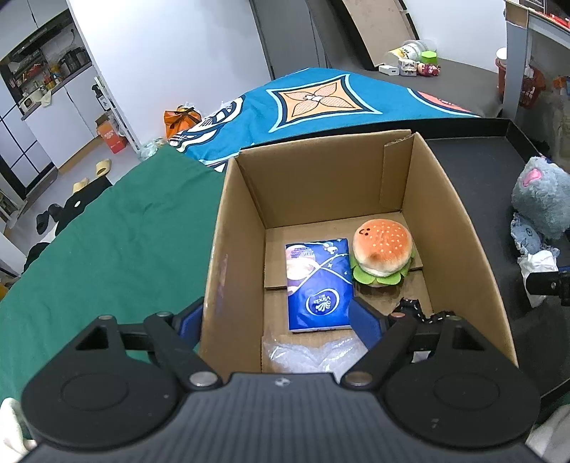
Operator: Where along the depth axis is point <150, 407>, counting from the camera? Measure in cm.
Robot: 4.4 centimetres
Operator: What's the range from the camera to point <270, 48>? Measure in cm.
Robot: 129.6 centimetres
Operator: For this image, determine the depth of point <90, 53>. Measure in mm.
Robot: 771 millimetres
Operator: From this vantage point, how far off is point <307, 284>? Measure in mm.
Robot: 199 millimetres
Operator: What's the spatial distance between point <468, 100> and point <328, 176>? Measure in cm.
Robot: 47.2 centimetres
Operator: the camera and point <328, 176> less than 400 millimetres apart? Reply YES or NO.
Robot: YES
